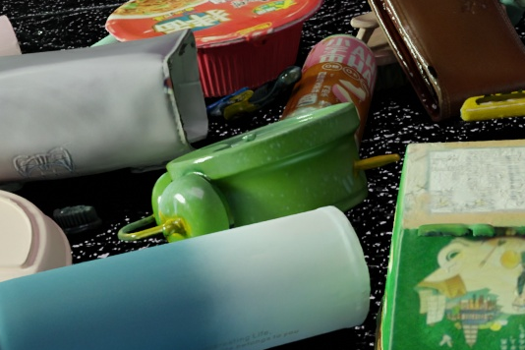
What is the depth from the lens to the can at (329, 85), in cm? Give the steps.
Opposite edges: (281, 117), (371, 51)
Physical span across the view ≈ 8.1 cm
Span in pixels = √((371 - 281)² + (117 - 51)²) = 112 px
Focal length ≈ 900 px
Distance from the camera = focal length × physical span / span in pixels = 900 × 8.1 / 112 = 65.1 cm
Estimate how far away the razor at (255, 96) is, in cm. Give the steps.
Opposite edges: (209, 114), (301, 73)
Physical span across the view ≈ 7.7 cm
Span in pixels = √((301 - 209)² + (114 - 73)²) = 101 px
Distance from the camera = focal length × physical span / span in pixels = 900 × 7.7 / 101 = 68.6 cm
